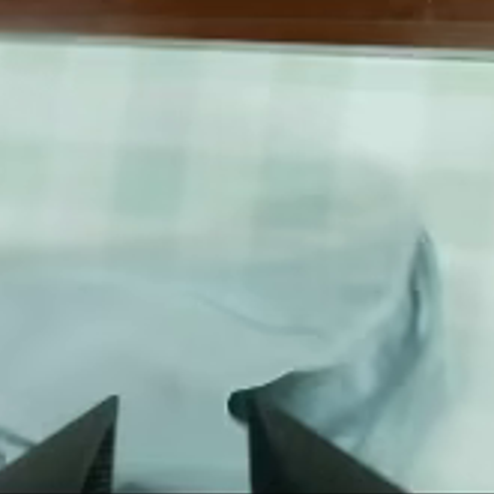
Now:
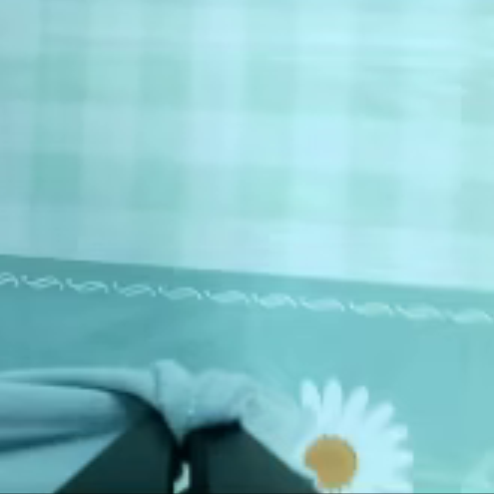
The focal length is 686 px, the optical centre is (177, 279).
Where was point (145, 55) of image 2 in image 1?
out of view
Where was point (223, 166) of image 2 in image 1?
out of view
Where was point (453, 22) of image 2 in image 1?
out of view
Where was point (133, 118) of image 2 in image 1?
out of view
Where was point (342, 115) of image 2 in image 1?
out of view
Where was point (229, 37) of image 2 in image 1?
out of view
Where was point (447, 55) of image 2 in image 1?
out of view
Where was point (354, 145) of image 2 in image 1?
out of view
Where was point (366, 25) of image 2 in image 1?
out of view
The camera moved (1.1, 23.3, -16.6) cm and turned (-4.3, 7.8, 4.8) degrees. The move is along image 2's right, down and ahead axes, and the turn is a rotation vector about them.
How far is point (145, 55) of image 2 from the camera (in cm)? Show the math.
Match in image 1: out of view, so can't triangulate
Estimated depth ≈ 41.9 cm
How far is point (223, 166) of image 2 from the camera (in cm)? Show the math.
Match in image 1: out of view, so can't triangulate
Estimated depth ≈ 41.6 cm
